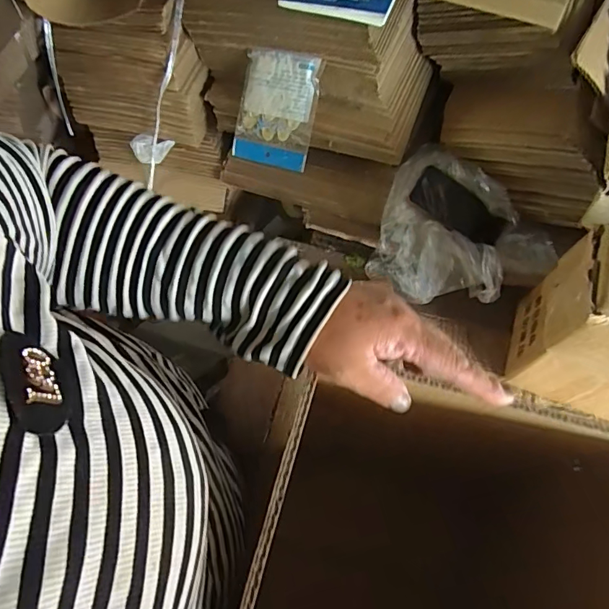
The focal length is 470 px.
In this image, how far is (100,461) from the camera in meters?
0.18

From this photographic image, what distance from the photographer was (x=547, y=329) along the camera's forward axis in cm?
65.7

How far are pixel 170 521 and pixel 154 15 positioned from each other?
808 millimetres

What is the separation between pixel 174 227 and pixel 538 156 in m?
0.66

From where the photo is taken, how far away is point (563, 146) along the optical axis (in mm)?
730

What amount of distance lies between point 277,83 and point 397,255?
0.35 m

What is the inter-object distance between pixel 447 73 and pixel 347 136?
20.8cm

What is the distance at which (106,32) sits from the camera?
30.37 inches

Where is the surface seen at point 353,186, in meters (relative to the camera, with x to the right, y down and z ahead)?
(0.085, -0.211, 0.837)

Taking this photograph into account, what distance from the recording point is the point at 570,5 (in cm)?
74.0

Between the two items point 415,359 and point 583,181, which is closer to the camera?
point 415,359

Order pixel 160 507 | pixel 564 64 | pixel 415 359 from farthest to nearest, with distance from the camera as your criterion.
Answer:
pixel 564 64, pixel 415 359, pixel 160 507

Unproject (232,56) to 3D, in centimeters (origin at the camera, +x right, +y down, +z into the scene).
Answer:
(-12.7, -43.4, 79.5)

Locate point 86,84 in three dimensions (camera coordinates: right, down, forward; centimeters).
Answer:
(-41.4, -41.7, 84.1)

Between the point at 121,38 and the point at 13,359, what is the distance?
80.1 centimetres

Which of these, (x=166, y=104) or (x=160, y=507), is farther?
(x=166, y=104)

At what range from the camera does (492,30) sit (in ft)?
2.50

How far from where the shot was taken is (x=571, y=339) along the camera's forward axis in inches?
23.52

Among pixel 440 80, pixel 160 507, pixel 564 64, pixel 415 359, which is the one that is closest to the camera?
pixel 160 507

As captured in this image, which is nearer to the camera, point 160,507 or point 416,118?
point 160,507

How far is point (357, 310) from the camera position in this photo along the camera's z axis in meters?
0.29

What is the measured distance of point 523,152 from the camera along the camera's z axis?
0.77 meters

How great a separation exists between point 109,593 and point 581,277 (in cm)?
60.2
